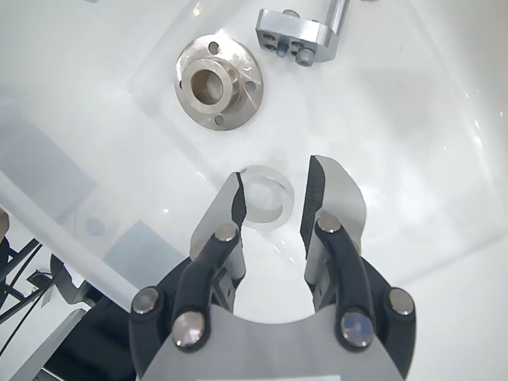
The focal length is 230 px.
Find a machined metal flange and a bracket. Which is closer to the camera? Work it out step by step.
Machined metal flange: at (219, 87), depth ≈ 14.0 cm
Bracket: at (295, 37), depth ≈ 11.0 cm
Depths: 11.0 < 14.0
Closer to the camera: bracket
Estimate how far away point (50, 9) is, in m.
0.140
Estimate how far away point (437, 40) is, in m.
0.128
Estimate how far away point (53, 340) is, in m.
0.397
